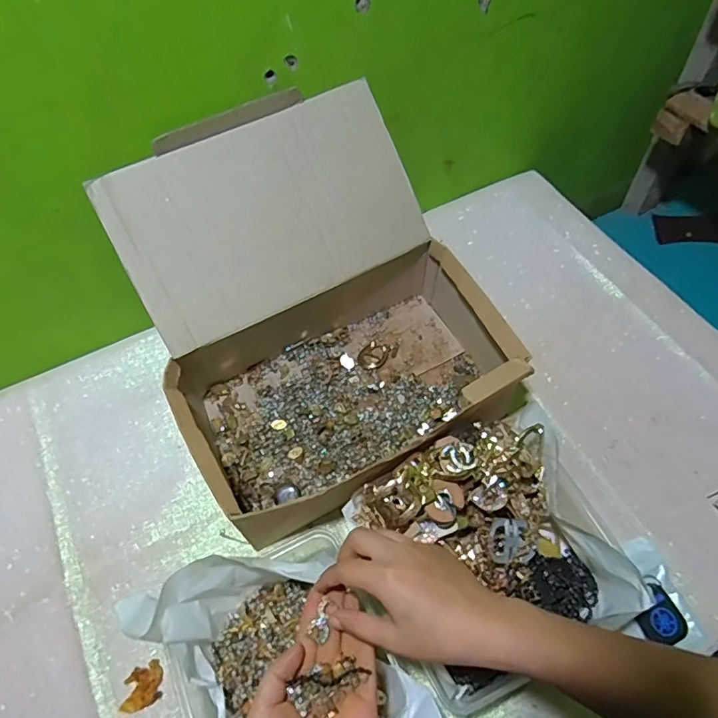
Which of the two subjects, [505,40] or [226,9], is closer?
[226,9]

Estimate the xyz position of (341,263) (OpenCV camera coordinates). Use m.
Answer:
(-0.019, -0.105, 0.570)

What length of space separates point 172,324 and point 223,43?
0.882ft

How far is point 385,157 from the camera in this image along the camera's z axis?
0.567 meters

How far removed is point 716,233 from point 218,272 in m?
0.829

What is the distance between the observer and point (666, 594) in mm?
475

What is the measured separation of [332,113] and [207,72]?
0.131 meters

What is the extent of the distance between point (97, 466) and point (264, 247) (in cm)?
31.2

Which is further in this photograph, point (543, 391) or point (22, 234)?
point (543, 391)

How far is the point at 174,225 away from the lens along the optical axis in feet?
1.716

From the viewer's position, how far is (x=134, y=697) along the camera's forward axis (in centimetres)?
45.8

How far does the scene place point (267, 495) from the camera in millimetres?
549

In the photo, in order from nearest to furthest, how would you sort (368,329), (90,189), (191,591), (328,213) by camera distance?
(191,591) < (90,189) < (328,213) < (368,329)

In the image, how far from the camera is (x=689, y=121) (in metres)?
0.699

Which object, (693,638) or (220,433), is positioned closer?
(693,638)

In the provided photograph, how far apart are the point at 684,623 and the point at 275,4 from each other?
2.191 feet

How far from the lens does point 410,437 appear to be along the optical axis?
0.568 meters

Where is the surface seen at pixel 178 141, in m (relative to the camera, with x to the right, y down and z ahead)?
(-0.179, -0.216, 0.514)

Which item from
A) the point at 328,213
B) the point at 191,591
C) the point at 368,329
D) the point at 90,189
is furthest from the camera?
the point at 368,329

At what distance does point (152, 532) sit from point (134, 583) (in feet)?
0.168

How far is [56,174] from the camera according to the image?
0.483m

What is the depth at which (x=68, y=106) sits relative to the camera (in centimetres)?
45.5

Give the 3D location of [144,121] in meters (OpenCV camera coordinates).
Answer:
(-0.204, -0.226, 0.493)
